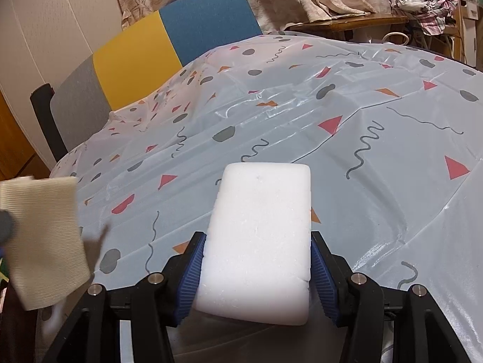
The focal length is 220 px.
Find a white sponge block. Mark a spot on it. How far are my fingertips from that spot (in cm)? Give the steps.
Where the fingertips would meet: pixel (257, 238), depth ≈ 12.9 cm
White sponge block: pixel (257, 253), depth ≈ 10.2 cm
Forward = object depth - fingertip depth = 10.2 - 12.9 = -2.7 cm
Right of the fingertips ≈ -0.1 cm
Down from the fingertips ≈ 0.0 cm
Total distance = √(forward² + right² + down²) = √((-2.7)² + (-0.1)² + 0.0²) = 2.7 cm
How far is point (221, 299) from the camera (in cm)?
9.1
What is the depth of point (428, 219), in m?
0.101
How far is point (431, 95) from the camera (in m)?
0.188
